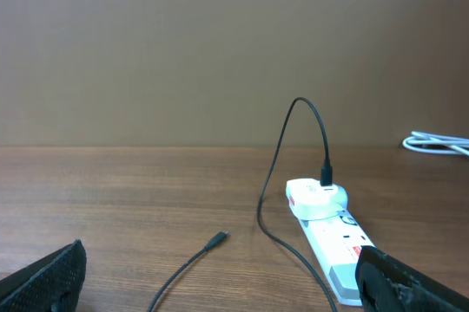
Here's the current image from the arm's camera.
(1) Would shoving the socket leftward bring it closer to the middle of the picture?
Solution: Yes.
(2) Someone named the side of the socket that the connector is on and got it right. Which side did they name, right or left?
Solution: Left.
